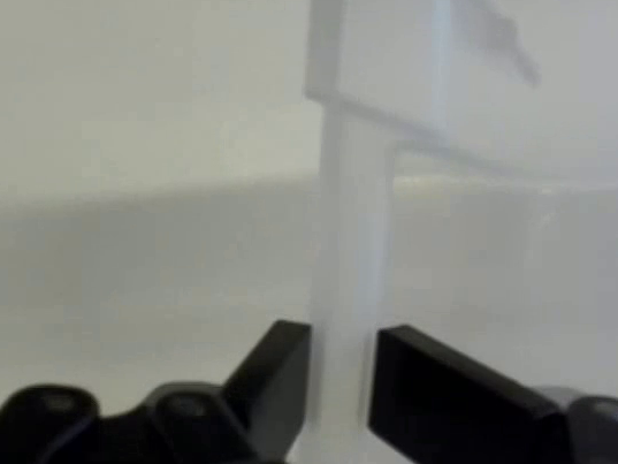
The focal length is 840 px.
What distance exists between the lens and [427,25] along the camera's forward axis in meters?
0.157

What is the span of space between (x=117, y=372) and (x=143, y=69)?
0.315 ft

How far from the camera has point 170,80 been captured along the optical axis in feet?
0.836

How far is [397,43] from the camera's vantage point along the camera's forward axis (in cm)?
15.6

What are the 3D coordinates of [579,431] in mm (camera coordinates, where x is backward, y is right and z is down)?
(-125, 38, 28)

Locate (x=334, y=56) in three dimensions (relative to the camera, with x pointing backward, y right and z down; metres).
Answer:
(-0.153, 0.004, -0.031)

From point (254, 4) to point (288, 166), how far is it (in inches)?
1.94

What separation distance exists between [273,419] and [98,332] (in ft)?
0.502

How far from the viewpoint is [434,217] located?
26.1 cm

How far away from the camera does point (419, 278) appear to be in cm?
26.1

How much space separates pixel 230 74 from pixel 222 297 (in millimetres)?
69

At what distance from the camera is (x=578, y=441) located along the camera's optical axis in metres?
0.123

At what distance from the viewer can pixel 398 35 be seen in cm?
15.5

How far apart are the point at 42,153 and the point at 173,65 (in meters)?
0.048

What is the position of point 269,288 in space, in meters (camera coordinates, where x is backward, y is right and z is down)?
(-0.270, -0.013, 0.018)

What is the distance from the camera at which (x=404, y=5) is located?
154 mm

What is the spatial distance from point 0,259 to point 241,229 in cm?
7.6

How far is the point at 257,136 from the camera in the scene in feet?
0.860
